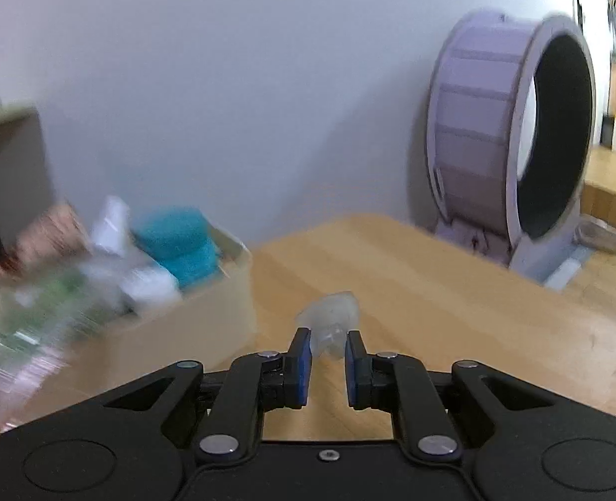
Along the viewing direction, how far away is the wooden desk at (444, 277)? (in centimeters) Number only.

33.1

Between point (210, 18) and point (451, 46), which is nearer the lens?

point (210, 18)

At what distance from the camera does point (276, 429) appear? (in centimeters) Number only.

20.5

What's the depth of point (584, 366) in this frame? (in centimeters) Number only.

20.7

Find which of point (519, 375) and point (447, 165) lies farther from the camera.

point (447, 165)

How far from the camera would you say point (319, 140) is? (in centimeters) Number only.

95.8

